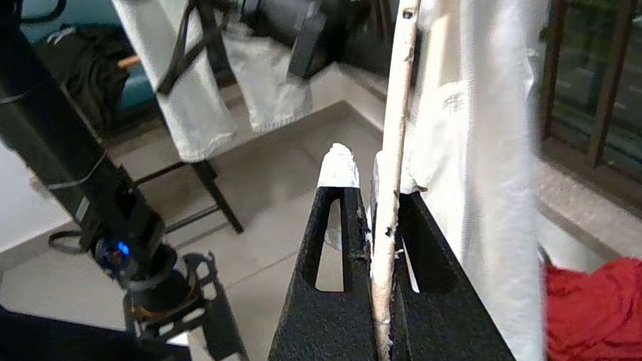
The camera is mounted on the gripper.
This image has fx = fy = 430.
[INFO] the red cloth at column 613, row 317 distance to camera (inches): 22.9
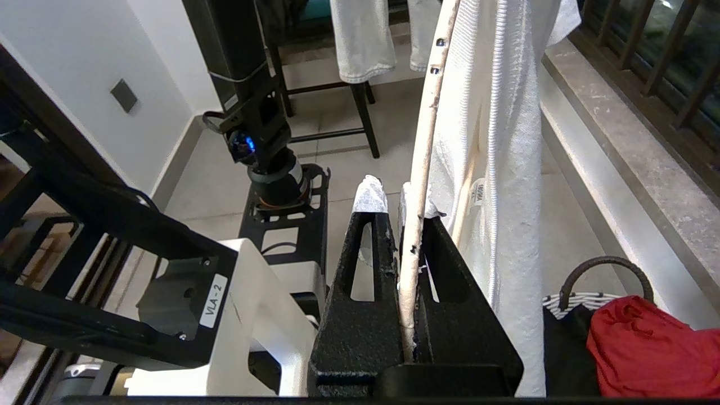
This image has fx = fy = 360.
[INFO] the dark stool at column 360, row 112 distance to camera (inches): 51.0
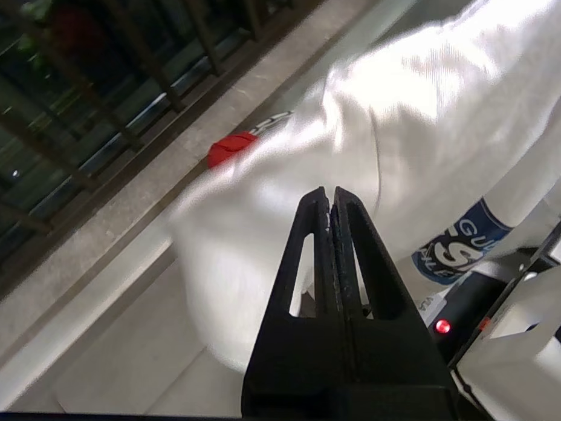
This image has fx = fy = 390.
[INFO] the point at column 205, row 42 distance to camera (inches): 33.8
